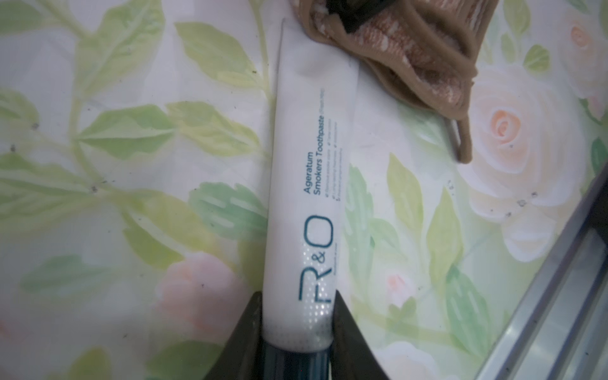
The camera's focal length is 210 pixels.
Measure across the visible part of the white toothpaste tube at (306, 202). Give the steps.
Physical size ≈ 3.4 cm
Opposite edges: (269, 199), (343, 205)
Size in the image = √((343 − 269)² + (205 − 199)²) = 74 px
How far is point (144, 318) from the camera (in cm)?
8.3
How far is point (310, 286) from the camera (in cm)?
8.1
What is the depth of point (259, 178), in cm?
10.1
